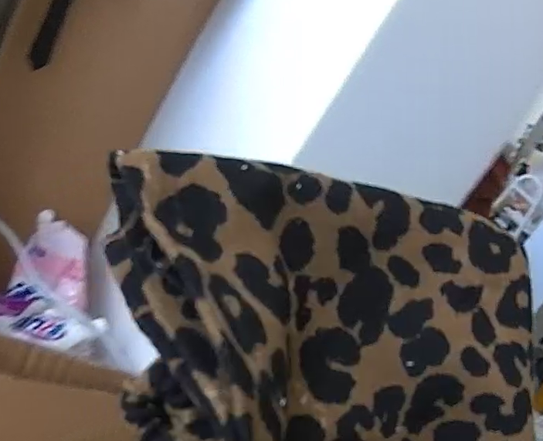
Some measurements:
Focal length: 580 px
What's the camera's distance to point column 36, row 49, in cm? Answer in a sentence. From where the picture was taken, point column 36, row 49 is about 65.6 cm away.
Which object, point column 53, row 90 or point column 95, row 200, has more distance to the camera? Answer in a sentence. In terms of distance to the camera, between point column 53, row 90 and point column 95, row 200 the larger belongs to point column 95, row 200.
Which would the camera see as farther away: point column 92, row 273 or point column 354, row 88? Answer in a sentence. As for point column 92, row 273 and point column 354, row 88, the farther away is point column 92, row 273.
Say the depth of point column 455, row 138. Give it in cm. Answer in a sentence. Point column 455, row 138 sits 57.9 cm from the camera.
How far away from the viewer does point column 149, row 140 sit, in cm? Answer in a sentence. From the viewpoint of this photo, point column 149, row 140 is 81.0 cm away.
